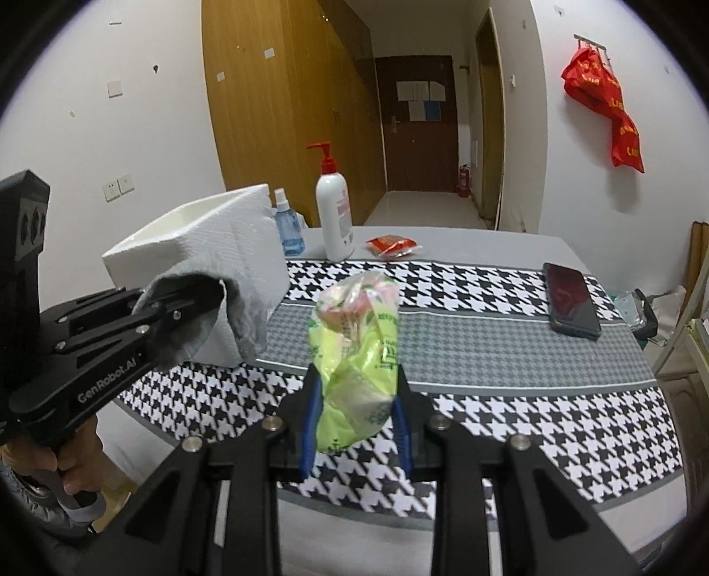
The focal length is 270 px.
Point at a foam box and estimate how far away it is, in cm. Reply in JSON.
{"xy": [213, 239], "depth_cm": 22.4}
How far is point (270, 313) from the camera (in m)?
0.351
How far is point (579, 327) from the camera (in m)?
0.248
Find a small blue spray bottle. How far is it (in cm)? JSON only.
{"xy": [288, 231], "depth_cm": 48.5}
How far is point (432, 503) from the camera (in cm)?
15.1
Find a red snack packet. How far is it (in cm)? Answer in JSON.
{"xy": [392, 246], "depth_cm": 43.2}
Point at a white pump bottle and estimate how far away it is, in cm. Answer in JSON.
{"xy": [335, 213], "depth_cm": 41.0}
